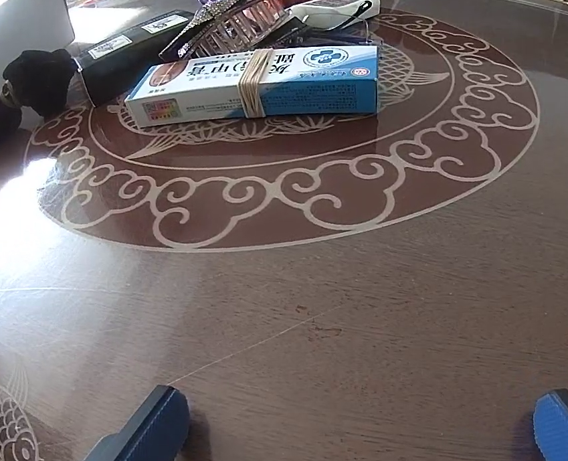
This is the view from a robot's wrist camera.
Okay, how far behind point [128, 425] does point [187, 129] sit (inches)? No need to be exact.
That's about 6 inches.

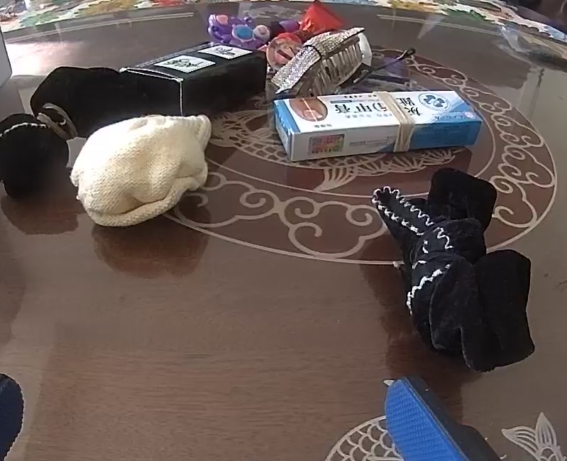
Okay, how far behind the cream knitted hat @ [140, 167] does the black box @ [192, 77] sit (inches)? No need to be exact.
That's about 3 inches.

